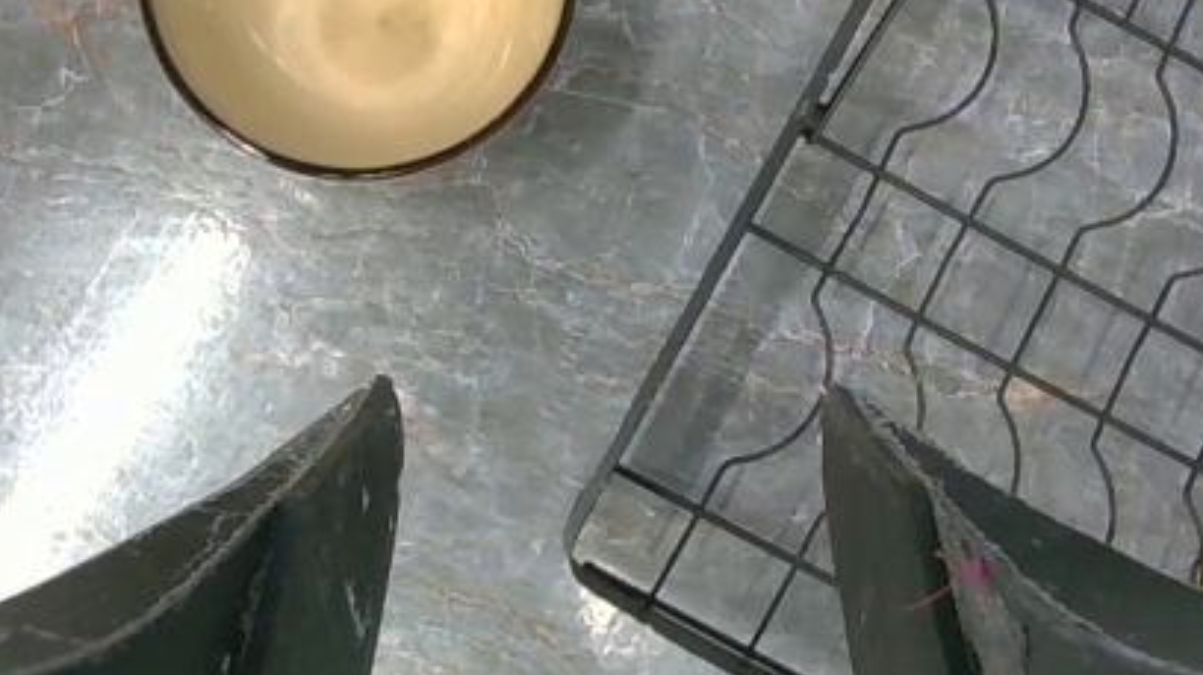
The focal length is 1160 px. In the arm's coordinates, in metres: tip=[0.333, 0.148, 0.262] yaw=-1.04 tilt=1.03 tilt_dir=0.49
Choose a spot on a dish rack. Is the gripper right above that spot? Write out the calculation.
Dish rack: at (1166, 184)
Where the gripper would land: (565, 435)
Error right in the picture ~ 0.214 m
Error up in the picture ~ 0.086 m
Picture right, in the arm's axes = (cos(yaw), sin(yaw)) = (cos(-1.04), sin(-1.04)) = (0.506, -0.862)
Picture up, in the arm's axes = (-sin(yaw), cos(yaw)) = (0.862, 0.506)
Move = error right * picture right + error up * picture up = 0.214 * (0.506, -0.862) + 0.086 * (0.862, 0.506) = (0.182, -0.141) m
New position = tip + move = (0.333, 0.148) + (0.182, -0.141) = (0.515, 0.007) m
Distance to move = sqrt(0.182**2 + (-0.141)**2) = 0.230 m
Lined up (within 0.02 m)? 0.230 >= 0.02, so no
